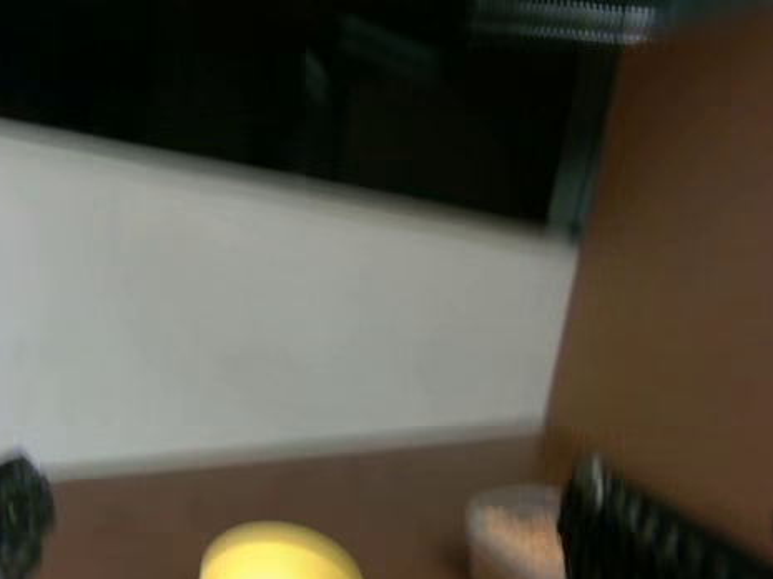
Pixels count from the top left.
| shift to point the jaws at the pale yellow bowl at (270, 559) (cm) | 3.2 to the left and 30.5 down |
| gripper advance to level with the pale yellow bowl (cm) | 22.6 |
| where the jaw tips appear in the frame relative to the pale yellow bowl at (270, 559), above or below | above |
